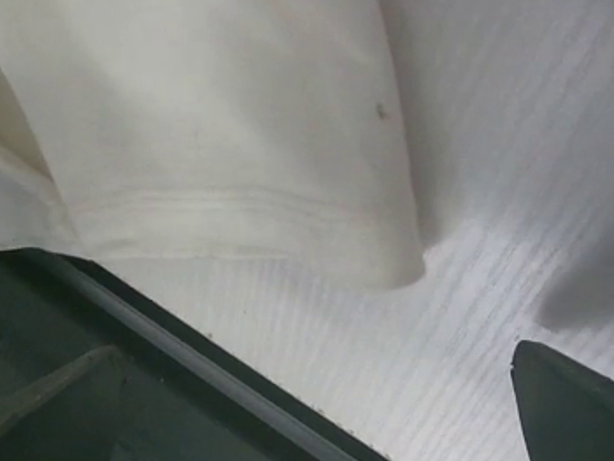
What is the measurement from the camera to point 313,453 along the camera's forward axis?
231 mm

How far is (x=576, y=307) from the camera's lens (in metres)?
0.141

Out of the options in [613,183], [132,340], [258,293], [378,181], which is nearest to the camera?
[613,183]

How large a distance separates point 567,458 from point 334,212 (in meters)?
0.075

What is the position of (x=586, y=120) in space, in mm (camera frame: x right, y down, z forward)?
(49, -19, 121)

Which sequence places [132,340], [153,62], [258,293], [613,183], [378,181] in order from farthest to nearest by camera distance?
[132,340] → [258,293] → [153,62] → [378,181] → [613,183]

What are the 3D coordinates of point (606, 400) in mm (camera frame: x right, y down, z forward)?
(46, 26, 103)

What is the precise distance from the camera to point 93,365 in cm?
13.2

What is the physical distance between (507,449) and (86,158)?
5.62 inches

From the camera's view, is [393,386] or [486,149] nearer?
[486,149]

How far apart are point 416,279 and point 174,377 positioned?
13.2 cm

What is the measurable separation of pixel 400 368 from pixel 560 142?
3.12 inches

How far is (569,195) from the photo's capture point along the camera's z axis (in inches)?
5.10

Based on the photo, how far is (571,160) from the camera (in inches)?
4.97

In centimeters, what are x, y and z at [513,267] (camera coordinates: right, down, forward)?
(4.4, 0.8, 14.5)

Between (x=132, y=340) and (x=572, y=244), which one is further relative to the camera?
(x=132, y=340)

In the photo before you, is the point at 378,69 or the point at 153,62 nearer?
the point at 378,69

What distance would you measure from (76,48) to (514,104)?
4.71 inches

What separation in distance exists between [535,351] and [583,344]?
16mm

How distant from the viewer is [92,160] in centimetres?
20.2

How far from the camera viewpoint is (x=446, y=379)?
17.3 centimetres

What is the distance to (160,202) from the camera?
7.79 inches

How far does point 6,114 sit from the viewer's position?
220mm
